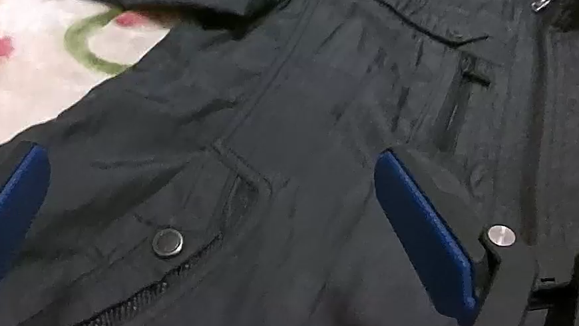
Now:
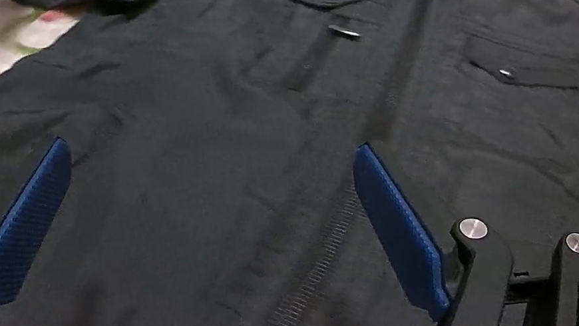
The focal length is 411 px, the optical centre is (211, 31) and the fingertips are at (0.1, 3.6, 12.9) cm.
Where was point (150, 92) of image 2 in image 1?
[285, 146]
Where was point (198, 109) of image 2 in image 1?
[350, 173]
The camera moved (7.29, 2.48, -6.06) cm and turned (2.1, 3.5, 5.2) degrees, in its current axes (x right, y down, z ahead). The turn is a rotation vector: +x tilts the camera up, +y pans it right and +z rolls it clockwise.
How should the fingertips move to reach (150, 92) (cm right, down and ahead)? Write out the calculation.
Match in image 1: (285, 146)
Lens distortion: small
With the camera's turn undone = (285, 146) rotated by (-2.1, -3.5, -5.2) degrees = (271, 155)
Shift in x = 271 - 150 = 121 px
Pixels from centre = 271 - 211 = 60 px
Depth = (focal length × move right - pixels from centre × move ahead) / shift = (411 × 7.29 - 60 × (-6.06)) / 121 = (2996.19 - (-363.6)) / 121 = 3359.79 / 121 = 27.8 cm
Right of the camera = (x - centre x) × depth / focal length = (150 - 211) × 27.8 / 411 = -4.1 cm
Down from the camera = (y - centre y) × depth / focal length = (92 - 31) × 27.8 / 411 = 4.1 cm
Offset = (right, down, depth) - fingertips = (-4.1, 4.1, 27.8) - (0.1, 3.6, 12.9) = (-4.2, 0.5, 14.9) cm
Between the fingers? no
